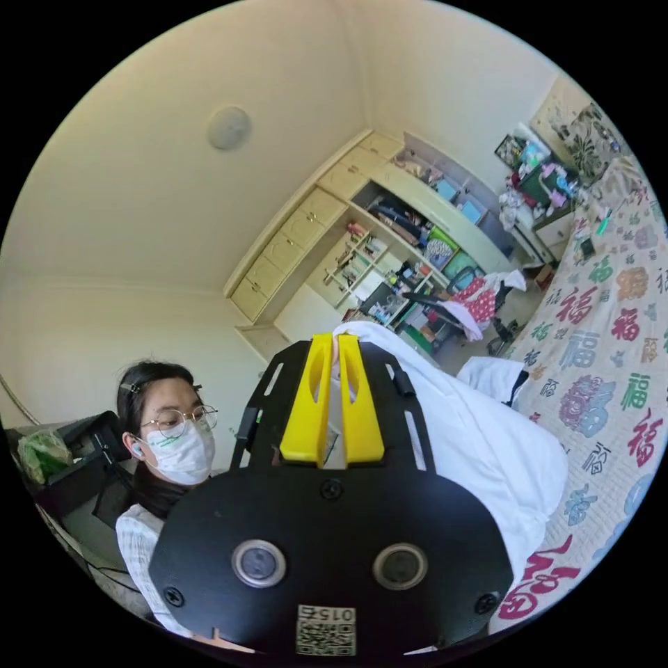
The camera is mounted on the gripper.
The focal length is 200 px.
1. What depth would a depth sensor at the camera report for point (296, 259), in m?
2.59 meters
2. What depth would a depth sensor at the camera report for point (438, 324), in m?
2.45 meters
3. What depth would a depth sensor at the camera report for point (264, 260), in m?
2.68 meters
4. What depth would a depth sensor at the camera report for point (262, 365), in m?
2.26 meters
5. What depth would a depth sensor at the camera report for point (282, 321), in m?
3.30 meters
